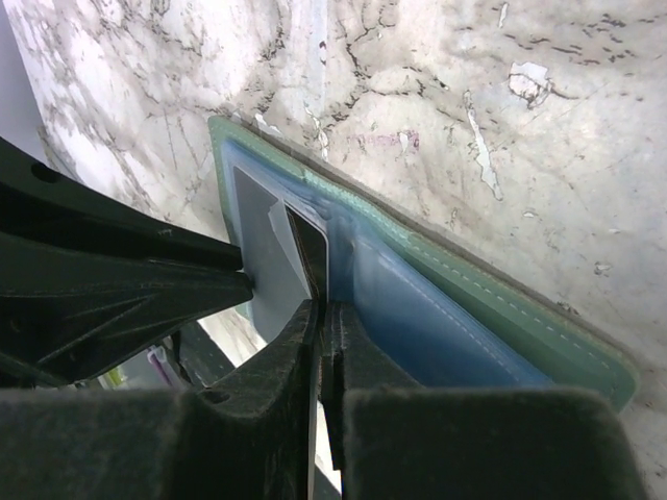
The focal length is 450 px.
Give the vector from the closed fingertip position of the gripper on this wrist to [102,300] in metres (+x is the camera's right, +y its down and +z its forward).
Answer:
(-0.080, -0.001, 0.013)

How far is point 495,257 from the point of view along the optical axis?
0.10 metres

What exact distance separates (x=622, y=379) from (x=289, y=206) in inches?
4.11

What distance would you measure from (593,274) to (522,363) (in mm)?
29

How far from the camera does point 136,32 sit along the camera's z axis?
0.22 m

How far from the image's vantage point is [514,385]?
105 mm

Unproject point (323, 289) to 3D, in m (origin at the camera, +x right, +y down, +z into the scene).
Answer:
(-0.003, 0.013, 0.146)

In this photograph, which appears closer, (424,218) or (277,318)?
(424,218)

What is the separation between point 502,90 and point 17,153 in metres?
0.15

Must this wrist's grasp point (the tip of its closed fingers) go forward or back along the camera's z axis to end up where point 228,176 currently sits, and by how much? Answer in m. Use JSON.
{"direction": "forward", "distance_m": 0.033}

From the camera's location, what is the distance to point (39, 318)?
0.16m

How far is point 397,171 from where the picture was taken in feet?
0.39

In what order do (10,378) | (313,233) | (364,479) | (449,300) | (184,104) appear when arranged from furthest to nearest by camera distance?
(184,104) → (10,378) → (313,233) → (449,300) → (364,479)

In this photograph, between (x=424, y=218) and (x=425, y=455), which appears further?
(x=424, y=218)

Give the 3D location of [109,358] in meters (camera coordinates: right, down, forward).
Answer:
(-0.089, 0.044, 0.182)

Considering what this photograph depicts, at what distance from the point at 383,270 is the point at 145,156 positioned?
212 millimetres

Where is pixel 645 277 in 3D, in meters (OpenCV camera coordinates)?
(0.056, 0.005, 0.079)

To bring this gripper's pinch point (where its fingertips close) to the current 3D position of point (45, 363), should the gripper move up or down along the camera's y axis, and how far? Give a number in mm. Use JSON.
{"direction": "down", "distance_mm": 22}

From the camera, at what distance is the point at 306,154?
0.483 ft

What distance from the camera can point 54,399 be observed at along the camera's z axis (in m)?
0.03

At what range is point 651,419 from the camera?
87 mm

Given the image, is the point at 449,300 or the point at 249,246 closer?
the point at 449,300

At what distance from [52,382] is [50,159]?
542 millimetres

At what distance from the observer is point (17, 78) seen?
53.8cm

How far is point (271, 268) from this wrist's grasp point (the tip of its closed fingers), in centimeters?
3.5

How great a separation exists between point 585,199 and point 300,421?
0.07 metres

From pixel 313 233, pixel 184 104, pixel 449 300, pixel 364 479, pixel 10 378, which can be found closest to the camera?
pixel 364 479
